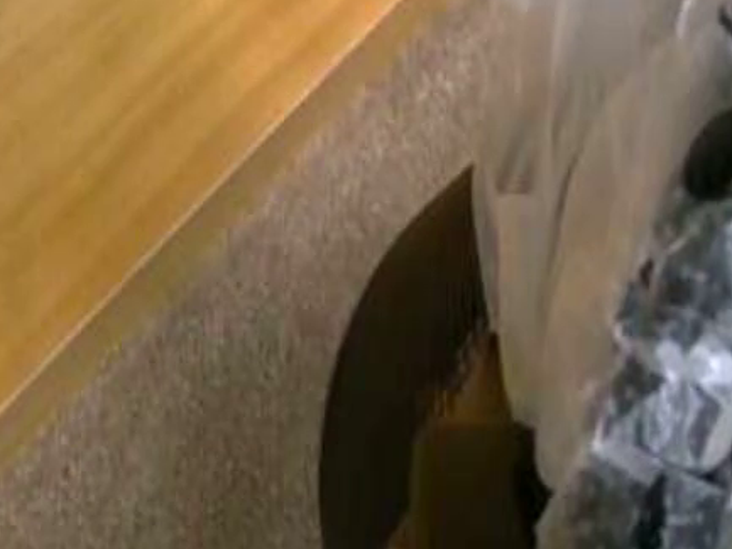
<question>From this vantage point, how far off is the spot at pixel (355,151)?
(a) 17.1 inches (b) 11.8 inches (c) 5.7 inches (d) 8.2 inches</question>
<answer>a</answer>
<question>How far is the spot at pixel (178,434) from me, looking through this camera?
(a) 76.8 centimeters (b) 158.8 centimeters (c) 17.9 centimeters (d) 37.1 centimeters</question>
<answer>d</answer>
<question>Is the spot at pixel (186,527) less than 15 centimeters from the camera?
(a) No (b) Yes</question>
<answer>a</answer>
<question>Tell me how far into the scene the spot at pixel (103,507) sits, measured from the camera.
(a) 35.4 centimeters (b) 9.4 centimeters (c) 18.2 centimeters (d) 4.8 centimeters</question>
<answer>a</answer>
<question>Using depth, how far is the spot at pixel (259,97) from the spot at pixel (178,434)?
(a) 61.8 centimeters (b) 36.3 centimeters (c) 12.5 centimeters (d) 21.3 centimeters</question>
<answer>c</answer>
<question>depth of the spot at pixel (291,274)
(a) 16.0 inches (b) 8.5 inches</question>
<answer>a</answer>
